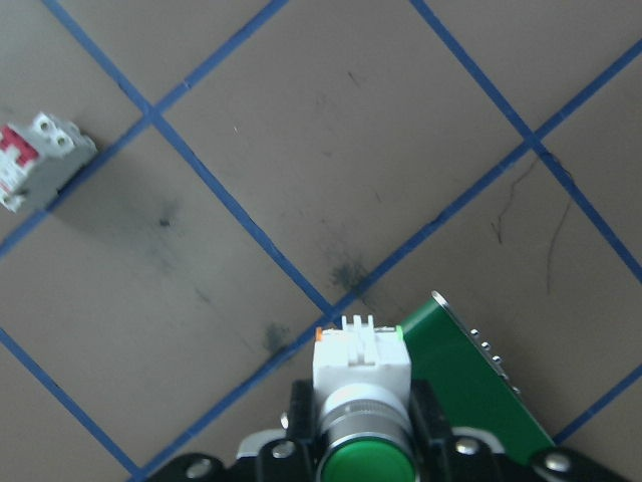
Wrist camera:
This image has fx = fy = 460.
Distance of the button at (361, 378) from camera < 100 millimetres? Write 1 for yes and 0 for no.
0
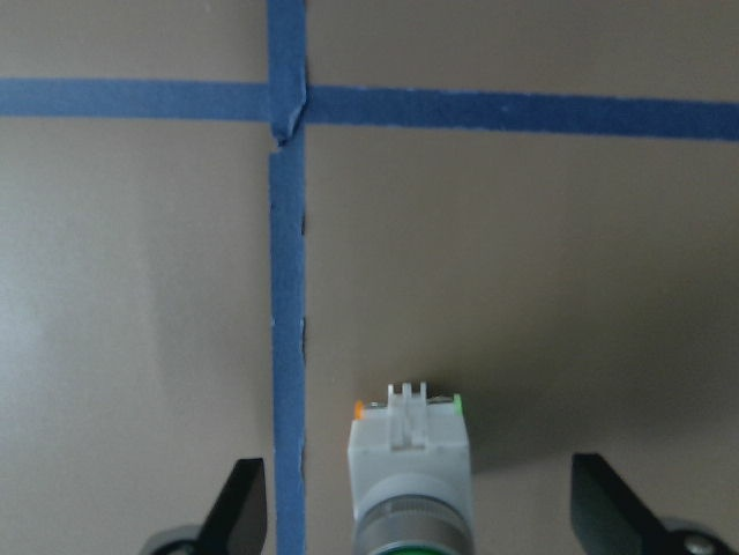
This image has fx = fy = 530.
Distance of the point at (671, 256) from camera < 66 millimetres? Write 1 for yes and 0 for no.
0
